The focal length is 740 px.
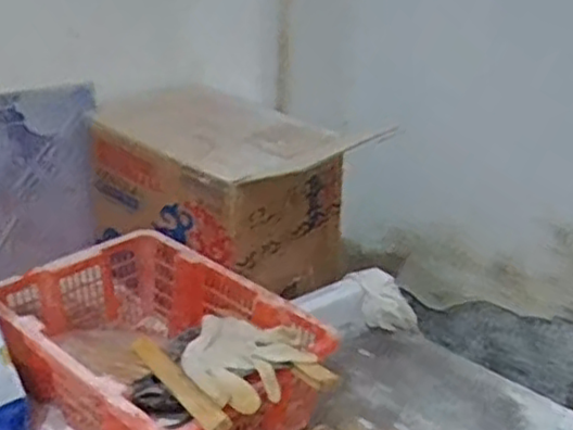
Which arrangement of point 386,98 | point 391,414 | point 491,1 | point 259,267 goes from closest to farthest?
1. point 491,1
2. point 391,414
3. point 259,267
4. point 386,98

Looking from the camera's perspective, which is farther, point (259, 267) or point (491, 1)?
point (259, 267)

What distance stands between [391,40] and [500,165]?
246 millimetres

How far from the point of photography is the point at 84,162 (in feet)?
3.668

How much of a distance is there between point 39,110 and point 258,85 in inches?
14.06

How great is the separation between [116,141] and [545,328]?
2.441ft

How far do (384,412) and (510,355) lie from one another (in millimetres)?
449

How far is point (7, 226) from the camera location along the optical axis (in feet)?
3.506

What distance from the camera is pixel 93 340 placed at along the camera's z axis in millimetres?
918

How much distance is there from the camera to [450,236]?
1.252 metres

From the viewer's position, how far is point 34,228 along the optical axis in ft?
3.574

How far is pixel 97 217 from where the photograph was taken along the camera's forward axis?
1.141 metres

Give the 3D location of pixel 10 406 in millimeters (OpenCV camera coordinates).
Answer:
(-296, 205, 810)

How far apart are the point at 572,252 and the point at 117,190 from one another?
0.689 m

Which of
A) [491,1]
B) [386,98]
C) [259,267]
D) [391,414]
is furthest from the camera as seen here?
[386,98]

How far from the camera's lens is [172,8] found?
3.990 feet

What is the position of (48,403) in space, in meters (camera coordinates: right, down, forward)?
(-0.278, 0.220, 0.882)

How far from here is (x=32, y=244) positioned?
1.089 metres

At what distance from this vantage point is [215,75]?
4.159ft

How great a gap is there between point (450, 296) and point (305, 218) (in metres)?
0.417

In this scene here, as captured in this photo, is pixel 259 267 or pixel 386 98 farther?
pixel 386 98

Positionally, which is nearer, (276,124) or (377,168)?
(276,124)

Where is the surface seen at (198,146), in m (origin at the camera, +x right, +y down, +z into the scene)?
(-0.118, -0.092, 0.997)
